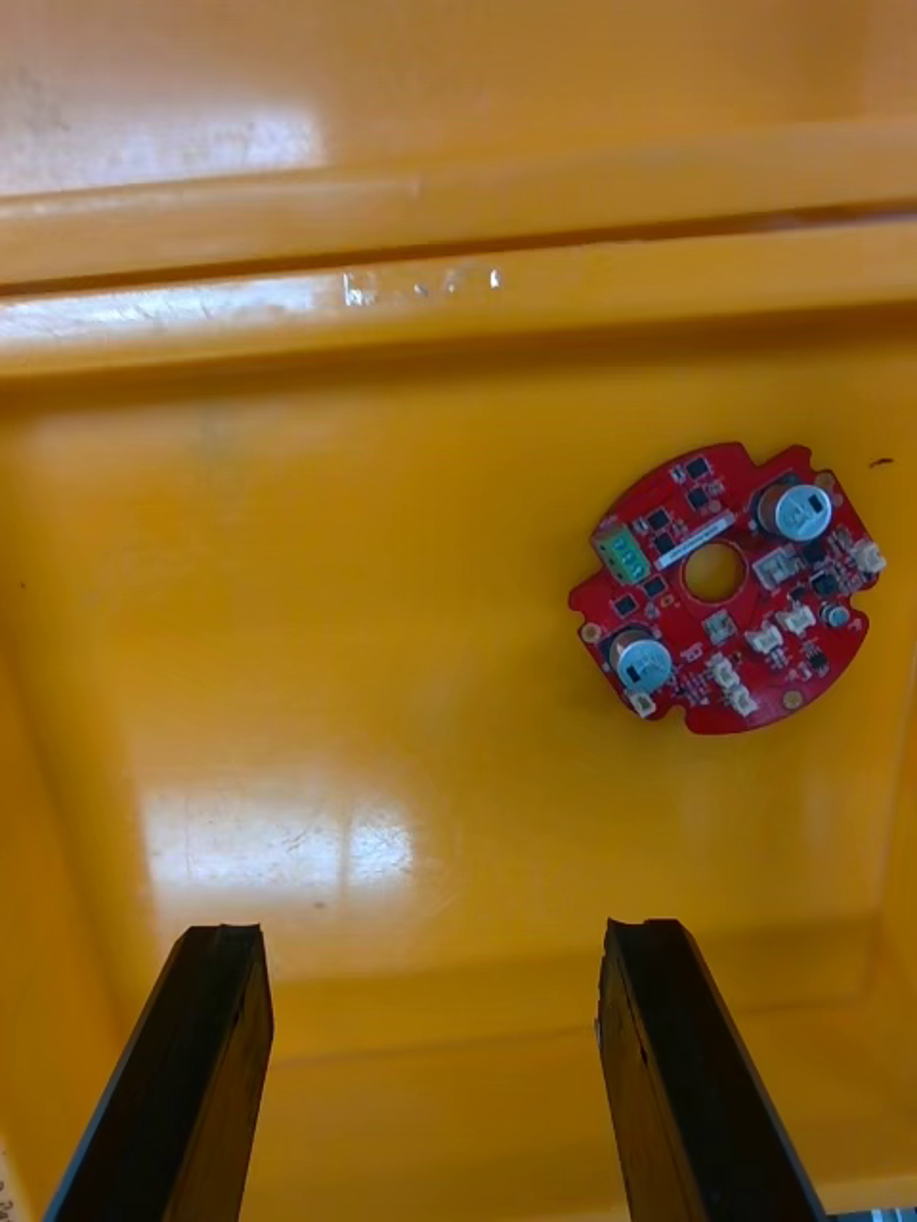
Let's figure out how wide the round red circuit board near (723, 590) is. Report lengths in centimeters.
about 9.1cm
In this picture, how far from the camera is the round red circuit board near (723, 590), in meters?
about 0.239m
